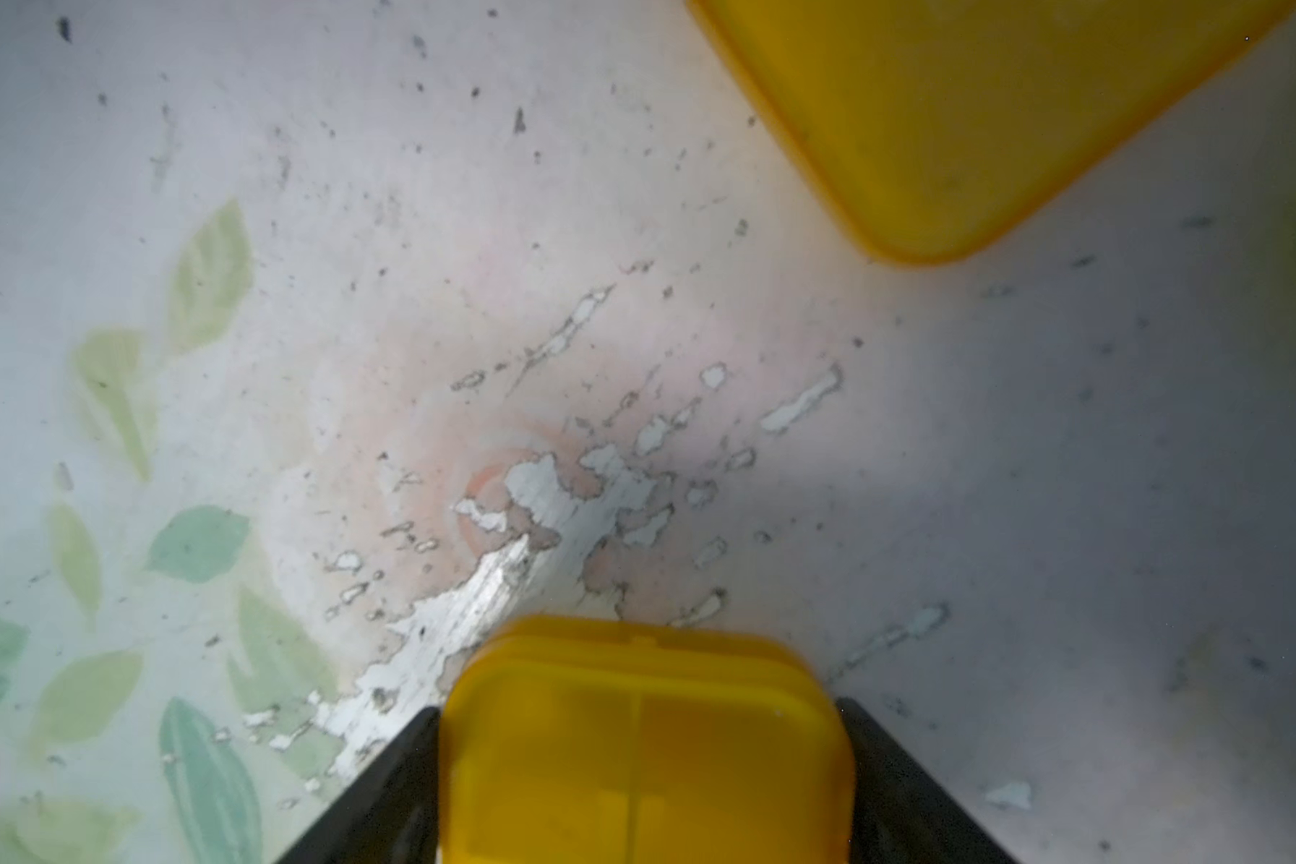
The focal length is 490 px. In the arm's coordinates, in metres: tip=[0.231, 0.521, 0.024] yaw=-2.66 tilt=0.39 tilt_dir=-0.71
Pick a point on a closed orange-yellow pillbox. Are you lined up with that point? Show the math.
Closed orange-yellow pillbox: pixel (645, 746)
Where the gripper would land: (624, 720)
Error right in the picture: about 0.006 m
Error up in the picture: about 0.007 m (measured in the arm's xy plane; from this camera angle, the point appears below the landing spot)
Picture right, in the arm's axes = (cos(yaw), sin(yaw)) = (cos(-2.66), sin(-2.66)) = (-0.886, -0.463)
Picture up, in the arm's axes = (-sin(yaw), cos(yaw)) = (0.463, -0.886)
Move = error right * picture right + error up * picture up = 0.006 * (-0.886, -0.463) + 0.007 * (0.463, -0.886) = (-0.002, -0.009) m
Target = tip + move = (0.231, 0.521) + (-0.002, -0.009) = (0.229, 0.512) m
Distance to move = sqrt((-0.002)^2 + (-0.009)^2) = 0.009 m
Lined up (within 0.02 m)? 0.009 < 0.02, so yes
